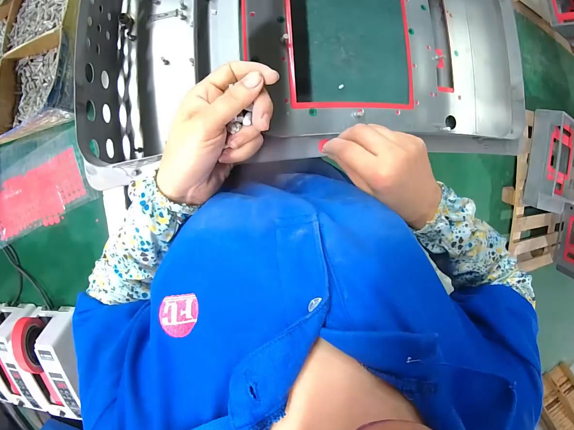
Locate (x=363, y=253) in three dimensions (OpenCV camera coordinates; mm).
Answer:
(52, 26, 201)

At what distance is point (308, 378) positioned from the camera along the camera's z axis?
0.152 meters

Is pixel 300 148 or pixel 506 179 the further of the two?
pixel 506 179

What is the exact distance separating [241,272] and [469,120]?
485mm

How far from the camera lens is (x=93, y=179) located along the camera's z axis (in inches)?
10.52

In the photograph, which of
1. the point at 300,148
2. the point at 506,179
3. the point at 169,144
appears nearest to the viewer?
the point at 169,144

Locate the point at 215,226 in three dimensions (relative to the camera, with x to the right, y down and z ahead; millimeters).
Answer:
(-51, 8, 208)

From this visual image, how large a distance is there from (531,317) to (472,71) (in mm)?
438

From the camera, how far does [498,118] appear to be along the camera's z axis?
0.444m

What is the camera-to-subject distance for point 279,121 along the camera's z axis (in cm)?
39.8

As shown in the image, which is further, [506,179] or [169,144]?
[506,179]

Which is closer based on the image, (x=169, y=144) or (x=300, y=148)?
(x=169, y=144)

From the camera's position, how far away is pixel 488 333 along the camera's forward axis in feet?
0.638

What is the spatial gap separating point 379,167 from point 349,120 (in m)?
0.216

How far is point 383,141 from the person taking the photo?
0.231m

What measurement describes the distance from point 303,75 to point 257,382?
47.6 centimetres

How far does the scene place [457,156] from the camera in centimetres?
146.3

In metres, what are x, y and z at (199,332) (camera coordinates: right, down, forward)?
(-0.056, 0.071, 0.171)

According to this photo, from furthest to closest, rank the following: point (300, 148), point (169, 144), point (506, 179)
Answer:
point (506, 179)
point (300, 148)
point (169, 144)

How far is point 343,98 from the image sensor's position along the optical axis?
49.6 cm

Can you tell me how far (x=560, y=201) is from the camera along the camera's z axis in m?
1.300

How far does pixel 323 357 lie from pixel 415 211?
0.157 m

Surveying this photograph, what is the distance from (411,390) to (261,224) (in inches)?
5.75
